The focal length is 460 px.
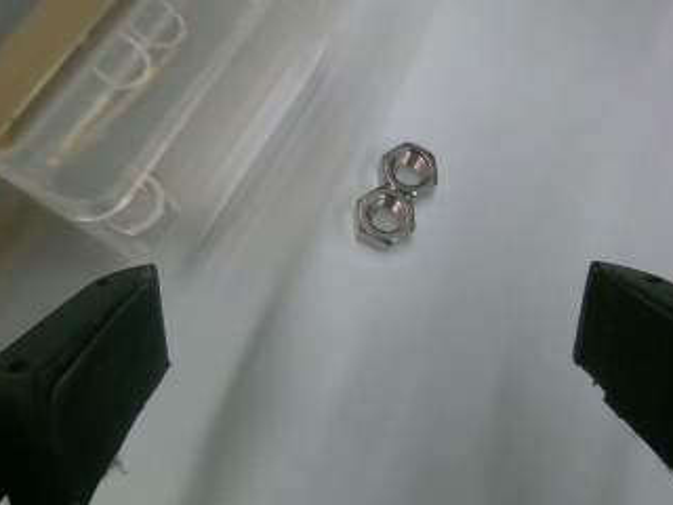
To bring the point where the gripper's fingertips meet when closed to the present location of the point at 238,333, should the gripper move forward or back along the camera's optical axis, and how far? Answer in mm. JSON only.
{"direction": "forward", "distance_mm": 51}

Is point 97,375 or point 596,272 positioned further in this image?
point 596,272

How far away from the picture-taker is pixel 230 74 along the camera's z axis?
0.19m

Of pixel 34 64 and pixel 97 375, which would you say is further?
pixel 34 64

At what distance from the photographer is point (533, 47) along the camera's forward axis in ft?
0.69

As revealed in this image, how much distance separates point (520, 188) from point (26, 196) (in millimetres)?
194

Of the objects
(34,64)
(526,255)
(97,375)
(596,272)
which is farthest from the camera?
(526,255)

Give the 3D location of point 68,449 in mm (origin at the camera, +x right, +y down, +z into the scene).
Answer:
(-37, 27, 61)

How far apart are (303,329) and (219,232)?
0.05 meters

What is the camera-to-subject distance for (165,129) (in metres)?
0.18

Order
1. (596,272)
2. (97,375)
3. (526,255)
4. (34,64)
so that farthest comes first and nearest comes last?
(526,255)
(34,64)
(596,272)
(97,375)

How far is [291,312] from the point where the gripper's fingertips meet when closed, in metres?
0.06

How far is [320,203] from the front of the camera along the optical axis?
18.0cm

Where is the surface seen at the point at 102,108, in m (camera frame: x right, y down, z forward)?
(-0.093, -0.057, 0.177)

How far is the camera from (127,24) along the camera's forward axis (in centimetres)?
18.7

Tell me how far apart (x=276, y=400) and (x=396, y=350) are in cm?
4.7

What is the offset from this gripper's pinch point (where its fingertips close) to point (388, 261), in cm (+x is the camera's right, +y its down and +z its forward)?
(1.3, -0.4, 6.4)

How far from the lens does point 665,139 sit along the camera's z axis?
0.674 ft

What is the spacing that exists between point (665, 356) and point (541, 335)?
0.11m

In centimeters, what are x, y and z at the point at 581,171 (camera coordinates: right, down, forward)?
(10.5, -3.5, 19.7)

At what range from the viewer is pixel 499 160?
0.635ft

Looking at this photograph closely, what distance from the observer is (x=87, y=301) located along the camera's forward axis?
7.4cm

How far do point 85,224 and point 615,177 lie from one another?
0.22m

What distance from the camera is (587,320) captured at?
9.0cm

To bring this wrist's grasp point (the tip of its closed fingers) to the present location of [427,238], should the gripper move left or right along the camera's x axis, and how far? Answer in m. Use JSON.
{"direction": "right", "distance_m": 0.030}

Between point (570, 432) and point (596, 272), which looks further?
point (570, 432)

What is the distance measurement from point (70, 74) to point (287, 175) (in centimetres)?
9.6
